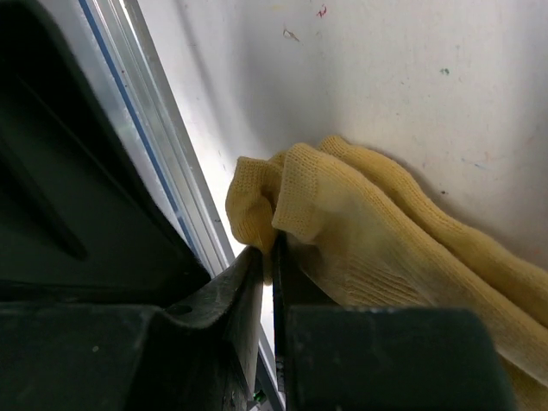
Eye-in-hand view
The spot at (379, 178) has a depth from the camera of 9.3 centimetres.
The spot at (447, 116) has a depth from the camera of 7.4 centimetres.
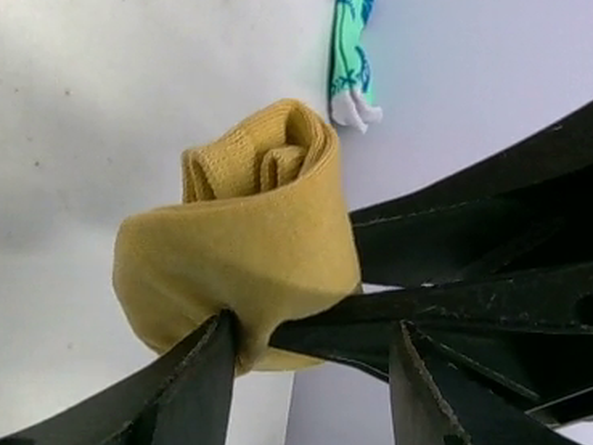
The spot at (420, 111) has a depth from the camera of 69.9 centimetres.
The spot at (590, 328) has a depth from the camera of 13.5 centimetres.
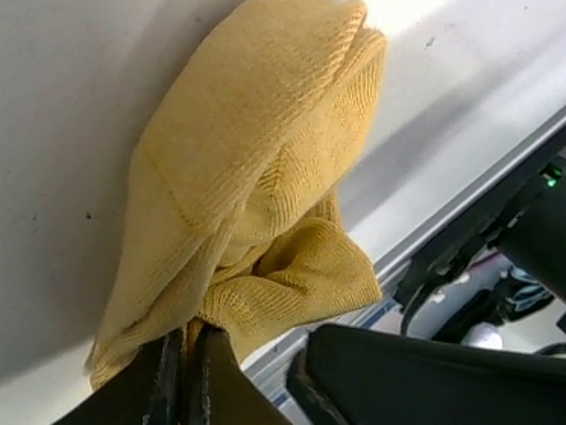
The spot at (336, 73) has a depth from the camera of 8.8 centimetres.
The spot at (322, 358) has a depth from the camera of 14.9 centimetres.
